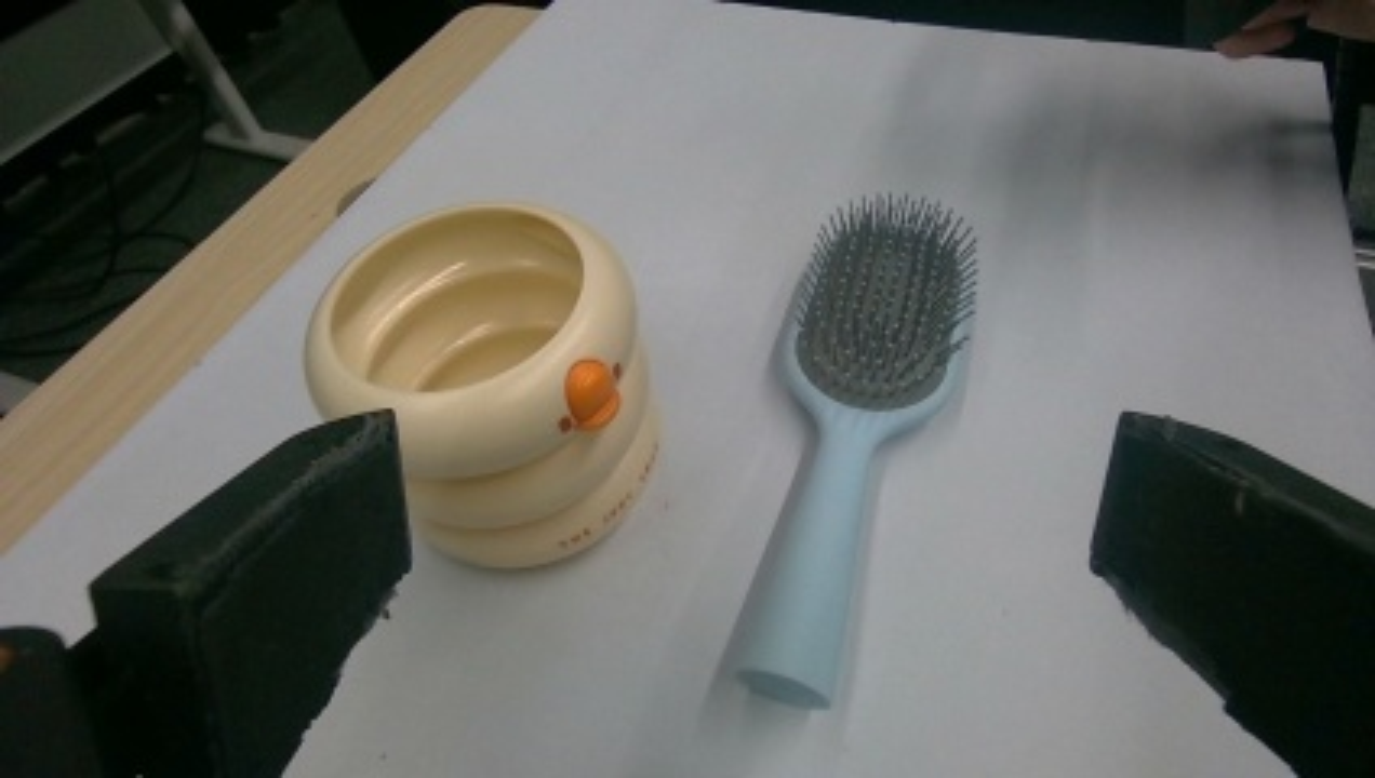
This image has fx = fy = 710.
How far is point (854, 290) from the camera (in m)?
0.30
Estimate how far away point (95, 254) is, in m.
1.48
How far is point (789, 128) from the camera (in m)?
0.42
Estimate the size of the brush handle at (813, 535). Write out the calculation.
Actual size ≈ 10.1 cm
Endpoints: (780, 703), (836, 423)
Size in pixels = sqrt((836 - 780)^2 + (703 - 423)^2) = 286 px
